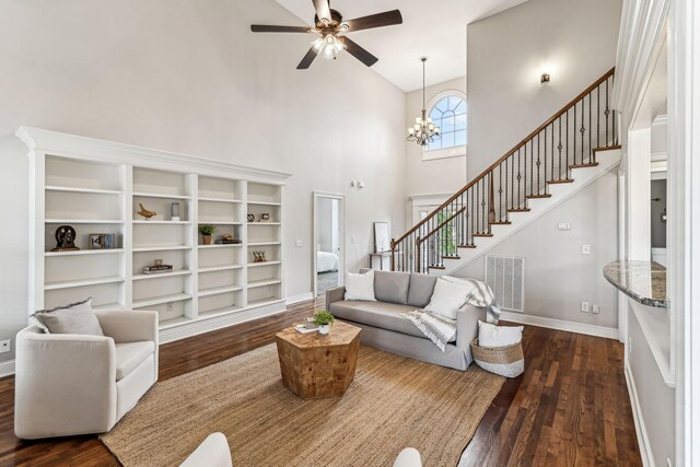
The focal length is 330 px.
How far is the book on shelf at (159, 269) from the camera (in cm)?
419.3
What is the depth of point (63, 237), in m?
3.52
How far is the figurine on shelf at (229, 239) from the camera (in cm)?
497.3
